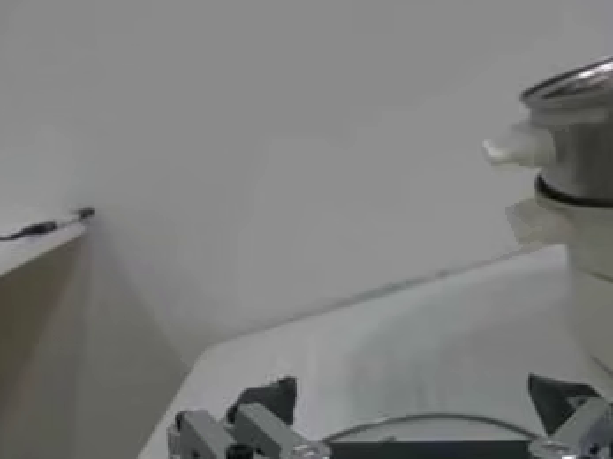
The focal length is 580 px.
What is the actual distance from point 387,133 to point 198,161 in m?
0.239

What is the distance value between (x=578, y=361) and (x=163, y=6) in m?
0.597

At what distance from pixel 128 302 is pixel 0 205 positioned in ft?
0.655

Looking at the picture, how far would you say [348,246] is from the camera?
2.473 feet

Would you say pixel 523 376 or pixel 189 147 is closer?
pixel 523 376

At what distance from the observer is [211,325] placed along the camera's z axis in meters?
0.805

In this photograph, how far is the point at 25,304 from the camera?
83.1 cm

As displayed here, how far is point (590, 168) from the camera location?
0.346 metres

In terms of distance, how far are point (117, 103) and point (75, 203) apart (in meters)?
0.143

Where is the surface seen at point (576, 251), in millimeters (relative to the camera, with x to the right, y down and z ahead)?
(194, 16, 395)

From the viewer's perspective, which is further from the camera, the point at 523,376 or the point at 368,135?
the point at 368,135

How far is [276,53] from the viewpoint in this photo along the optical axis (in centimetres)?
70.9

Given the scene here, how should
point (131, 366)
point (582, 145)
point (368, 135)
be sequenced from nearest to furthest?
point (582, 145) < point (368, 135) < point (131, 366)

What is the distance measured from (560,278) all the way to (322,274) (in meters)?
0.303

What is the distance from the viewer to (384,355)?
58.6cm

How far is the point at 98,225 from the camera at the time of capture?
31.12 inches

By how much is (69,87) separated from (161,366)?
1.245ft

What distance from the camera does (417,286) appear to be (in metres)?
0.735

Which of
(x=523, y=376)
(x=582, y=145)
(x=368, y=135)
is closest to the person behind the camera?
(x=582, y=145)

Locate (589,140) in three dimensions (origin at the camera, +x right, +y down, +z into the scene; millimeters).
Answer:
(174, -55, 339)

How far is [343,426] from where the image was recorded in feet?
1.592

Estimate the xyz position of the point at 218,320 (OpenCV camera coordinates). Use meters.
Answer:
(-0.116, 0.123, 0.802)
